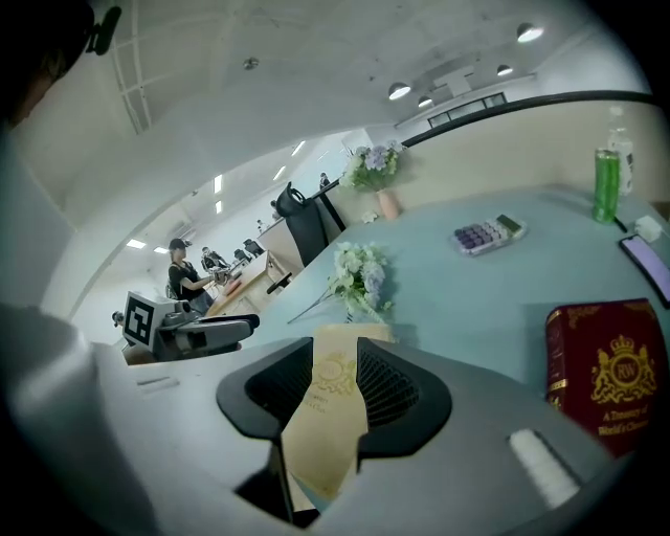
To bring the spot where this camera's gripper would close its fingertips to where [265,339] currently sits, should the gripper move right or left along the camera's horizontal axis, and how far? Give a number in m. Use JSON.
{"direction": "left", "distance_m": 0.204}

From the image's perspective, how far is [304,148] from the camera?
484.0 centimetres

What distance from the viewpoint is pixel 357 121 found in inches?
134.96

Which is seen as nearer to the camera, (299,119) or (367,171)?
(367,171)

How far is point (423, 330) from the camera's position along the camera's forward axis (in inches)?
8.43

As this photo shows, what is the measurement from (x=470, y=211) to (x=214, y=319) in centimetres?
66.0

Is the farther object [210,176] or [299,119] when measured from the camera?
[299,119]

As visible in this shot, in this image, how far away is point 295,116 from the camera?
232.9 centimetres

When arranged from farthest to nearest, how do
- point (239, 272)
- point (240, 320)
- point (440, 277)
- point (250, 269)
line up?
point (239, 272), point (250, 269), point (440, 277), point (240, 320)

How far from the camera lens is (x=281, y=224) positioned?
143.9 cm

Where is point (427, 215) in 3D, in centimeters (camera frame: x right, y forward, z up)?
(32.4, 49.8, 16.0)

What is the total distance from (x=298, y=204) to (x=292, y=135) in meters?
2.596

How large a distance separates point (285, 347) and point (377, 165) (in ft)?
1.892

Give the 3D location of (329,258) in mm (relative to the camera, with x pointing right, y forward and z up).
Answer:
(-29, 664, 10)

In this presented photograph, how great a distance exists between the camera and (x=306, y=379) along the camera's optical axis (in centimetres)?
8.6

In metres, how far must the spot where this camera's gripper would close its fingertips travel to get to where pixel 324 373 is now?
0.130

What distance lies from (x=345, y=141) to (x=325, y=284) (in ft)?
18.754

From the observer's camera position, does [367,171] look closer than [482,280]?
No

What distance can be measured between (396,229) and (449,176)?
0.905 feet

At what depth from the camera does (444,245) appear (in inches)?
13.23

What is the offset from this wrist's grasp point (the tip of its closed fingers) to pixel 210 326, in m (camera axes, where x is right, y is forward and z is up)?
(-0.148, 0.049, -0.029)

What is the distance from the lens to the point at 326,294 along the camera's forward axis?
17.25 inches

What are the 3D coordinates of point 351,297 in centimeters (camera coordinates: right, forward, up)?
(3.1, 31.2, -7.6)

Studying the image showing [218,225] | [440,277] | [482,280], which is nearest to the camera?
[482,280]

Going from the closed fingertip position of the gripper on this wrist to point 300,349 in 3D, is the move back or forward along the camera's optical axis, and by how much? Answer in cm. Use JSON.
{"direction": "back", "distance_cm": 2.2}

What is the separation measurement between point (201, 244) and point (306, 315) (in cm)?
606.6

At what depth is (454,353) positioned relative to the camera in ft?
0.523
